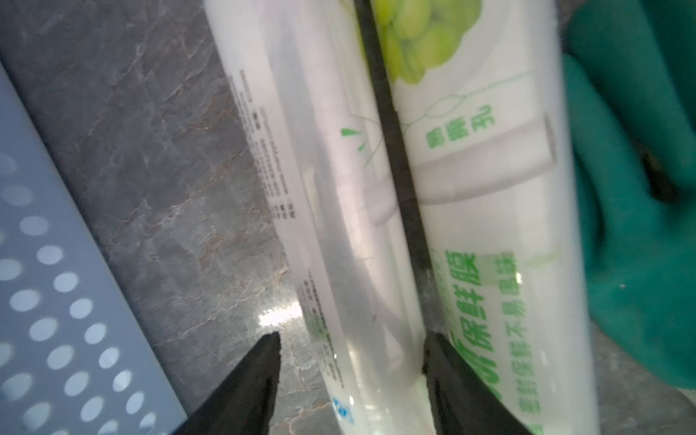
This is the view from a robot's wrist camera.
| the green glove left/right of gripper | Right |
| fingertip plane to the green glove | 2.7 centimeters |
